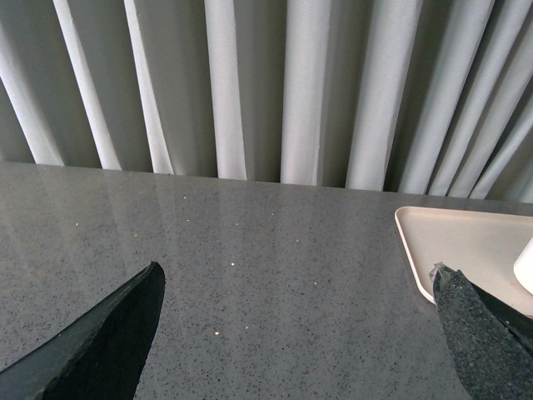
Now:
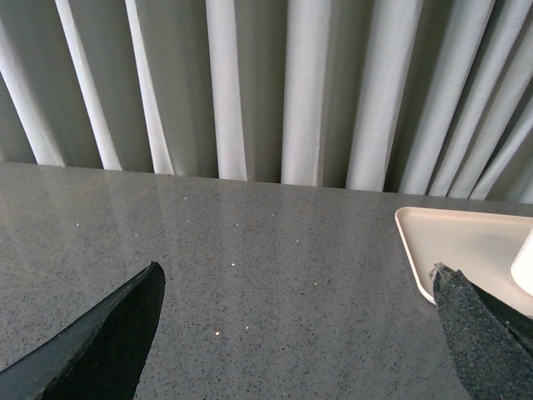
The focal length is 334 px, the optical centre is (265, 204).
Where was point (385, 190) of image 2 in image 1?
[384, 189]
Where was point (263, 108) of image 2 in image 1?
[263, 108]
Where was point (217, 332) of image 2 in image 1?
[217, 332]
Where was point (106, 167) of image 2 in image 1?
[105, 167]
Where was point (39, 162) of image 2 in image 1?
[38, 162]
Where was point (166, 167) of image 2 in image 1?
[166, 166]
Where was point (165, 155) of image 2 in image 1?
[164, 154]
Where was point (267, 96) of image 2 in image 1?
[267, 95]
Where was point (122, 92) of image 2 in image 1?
[121, 92]
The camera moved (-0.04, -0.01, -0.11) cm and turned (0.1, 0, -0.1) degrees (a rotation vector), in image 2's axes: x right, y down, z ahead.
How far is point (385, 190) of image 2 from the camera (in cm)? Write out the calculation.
Same point in image 1: (384, 189)
Lens distortion: small
With the camera's turn undone = (384, 189) rotated by (-0.1, 0, 0.1) degrees = (384, 190)
Parallax in x = 384 − 385 = -1 px, too small to triangulate
Estimated depth ≈ 69.0 cm
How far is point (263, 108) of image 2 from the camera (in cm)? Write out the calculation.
Same point in image 1: (263, 108)
Lens distortion: small
With the camera's turn undone = (263, 108) rotated by (-0.1, 0, 0.1) degrees = (263, 109)
Parallax in y = 109 − 108 = 1 px, too small to triangulate
Estimated depth ≈ 62.0 cm
